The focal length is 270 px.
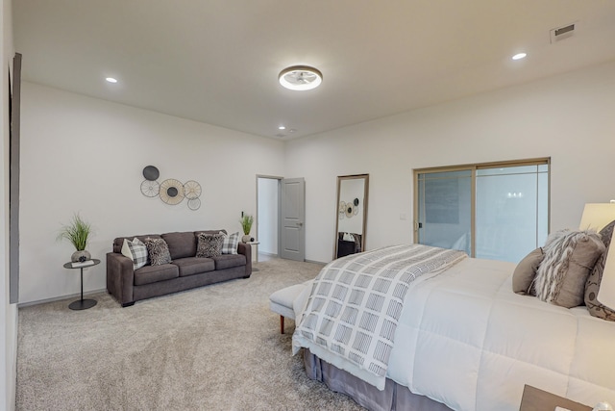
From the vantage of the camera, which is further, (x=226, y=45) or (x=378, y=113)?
(x=378, y=113)

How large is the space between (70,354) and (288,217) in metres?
4.80

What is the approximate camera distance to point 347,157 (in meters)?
5.75

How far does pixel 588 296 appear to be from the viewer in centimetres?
135

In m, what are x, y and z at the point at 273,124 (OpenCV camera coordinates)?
(-0.69, -1.63, 5.53)

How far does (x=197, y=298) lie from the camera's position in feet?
12.6

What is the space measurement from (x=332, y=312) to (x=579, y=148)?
3.81m

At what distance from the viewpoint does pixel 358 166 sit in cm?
557

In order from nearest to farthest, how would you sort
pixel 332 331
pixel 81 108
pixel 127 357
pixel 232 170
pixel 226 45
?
pixel 332 331 → pixel 127 357 → pixel 226 45 → pixel 81 108 → pixel 232 170

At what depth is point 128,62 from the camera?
314cm

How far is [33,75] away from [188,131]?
2145 mm

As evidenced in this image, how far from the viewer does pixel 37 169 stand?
3.70 meters

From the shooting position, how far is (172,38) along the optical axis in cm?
271

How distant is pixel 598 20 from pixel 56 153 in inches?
251

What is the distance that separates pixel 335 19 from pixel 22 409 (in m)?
3.73

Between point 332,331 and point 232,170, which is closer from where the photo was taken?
point 332,331

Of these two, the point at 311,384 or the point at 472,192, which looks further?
the point at 472,192

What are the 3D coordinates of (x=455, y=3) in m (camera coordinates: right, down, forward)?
(1.21, -1.65, 2.23)

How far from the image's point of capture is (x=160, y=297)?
3863 mm

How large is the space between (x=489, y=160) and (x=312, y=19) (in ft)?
10.7

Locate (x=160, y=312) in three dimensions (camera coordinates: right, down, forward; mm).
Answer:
(-1812, 1319, 3377)

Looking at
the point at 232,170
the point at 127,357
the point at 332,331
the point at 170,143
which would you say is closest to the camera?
the point at 332,331

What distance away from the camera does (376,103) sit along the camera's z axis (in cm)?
443
